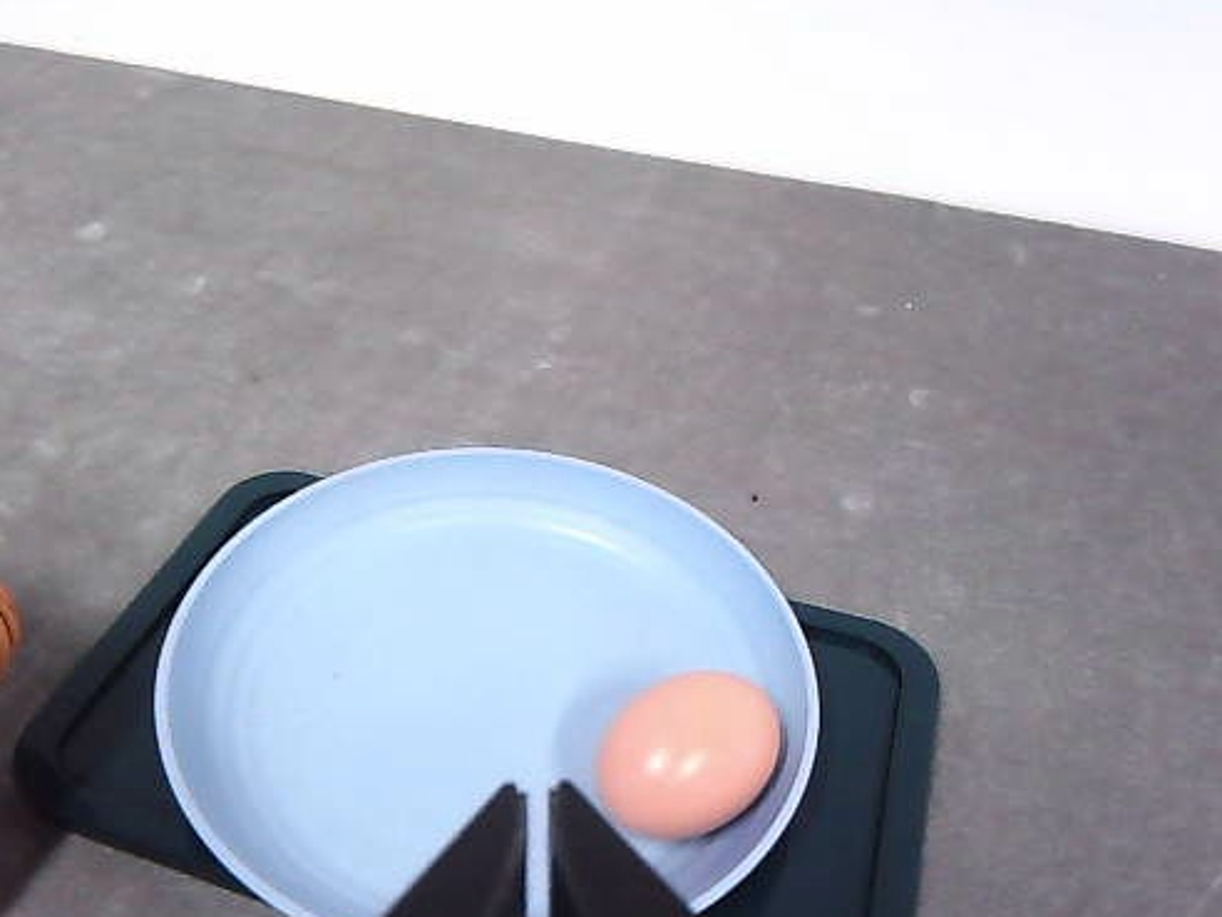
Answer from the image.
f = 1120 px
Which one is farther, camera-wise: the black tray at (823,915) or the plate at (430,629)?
the plate
